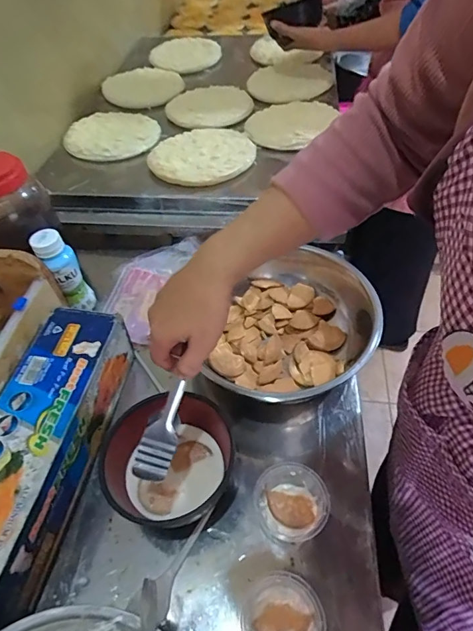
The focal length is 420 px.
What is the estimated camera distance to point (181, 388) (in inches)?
15.99

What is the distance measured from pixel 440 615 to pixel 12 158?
80.7 cm

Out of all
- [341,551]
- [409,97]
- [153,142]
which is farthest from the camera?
[153,142]

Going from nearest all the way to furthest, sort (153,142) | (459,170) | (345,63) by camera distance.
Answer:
(459,170), (153,142), (345,63)

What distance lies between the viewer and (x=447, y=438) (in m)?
0.367

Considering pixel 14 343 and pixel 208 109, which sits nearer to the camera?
pixel 14 343

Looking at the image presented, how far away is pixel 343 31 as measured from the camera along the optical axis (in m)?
0.919

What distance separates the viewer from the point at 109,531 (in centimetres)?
46.4

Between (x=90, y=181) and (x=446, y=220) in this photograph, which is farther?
(x=90, y=181)

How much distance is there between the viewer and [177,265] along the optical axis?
0.727 meters

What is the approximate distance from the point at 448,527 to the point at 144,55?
163.7cm

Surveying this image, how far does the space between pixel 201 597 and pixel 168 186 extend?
25.47 inches

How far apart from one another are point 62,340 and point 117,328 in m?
0.068

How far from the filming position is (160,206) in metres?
0.770

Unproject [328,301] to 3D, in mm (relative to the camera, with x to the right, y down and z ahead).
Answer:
(141, -22, 640)

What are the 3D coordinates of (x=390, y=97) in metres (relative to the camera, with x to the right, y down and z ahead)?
(0.119, -0.168, 0.319)

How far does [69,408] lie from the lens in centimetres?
45.6

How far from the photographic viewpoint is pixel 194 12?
1.901 metres

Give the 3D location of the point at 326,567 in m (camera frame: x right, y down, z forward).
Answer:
(0.092, 0.256, 0.425)

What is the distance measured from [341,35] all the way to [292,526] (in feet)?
3.289

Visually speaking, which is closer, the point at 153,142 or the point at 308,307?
the point at 308,307

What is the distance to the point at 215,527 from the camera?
454 millimetres

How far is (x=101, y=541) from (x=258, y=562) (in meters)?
0.173
